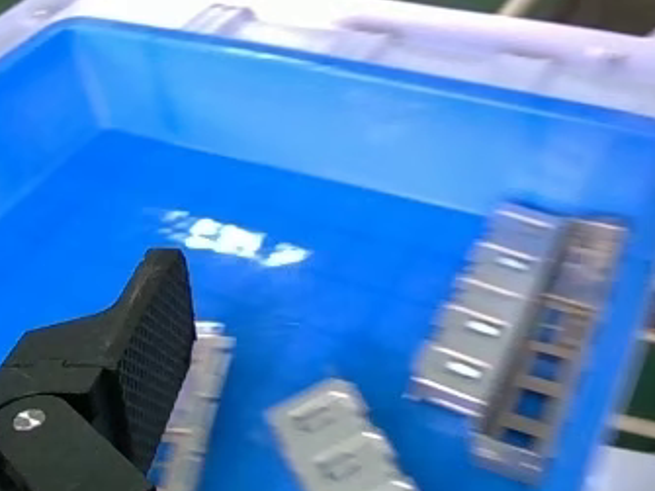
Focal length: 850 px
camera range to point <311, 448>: 332 mm
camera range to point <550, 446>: 320 mm
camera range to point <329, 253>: 433 mm
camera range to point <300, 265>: 430 mm
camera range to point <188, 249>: 453 mm
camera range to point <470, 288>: 380 mm
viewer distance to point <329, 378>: 376 mm
